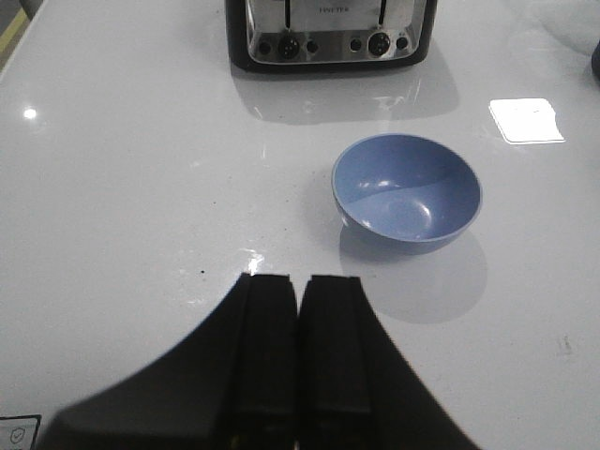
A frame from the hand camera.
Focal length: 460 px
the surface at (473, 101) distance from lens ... 23.0 inches
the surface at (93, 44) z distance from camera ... 26.2 inches
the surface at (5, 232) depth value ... 17.6 inches
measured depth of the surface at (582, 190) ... 19.1 inches
